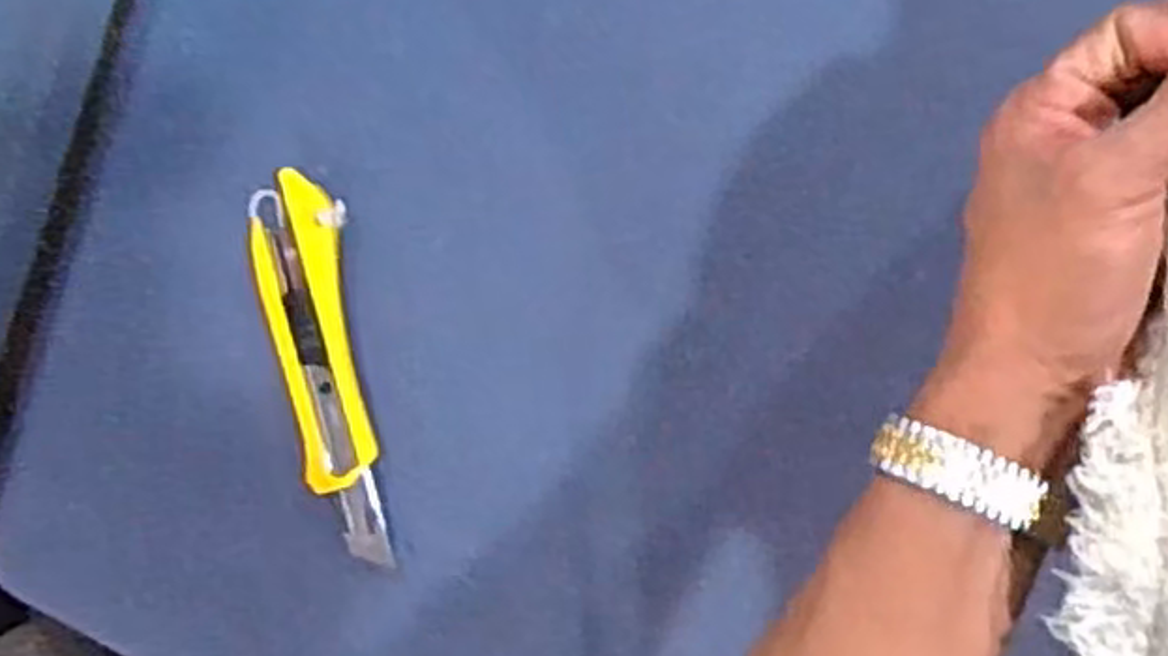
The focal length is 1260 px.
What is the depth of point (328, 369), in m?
0.551
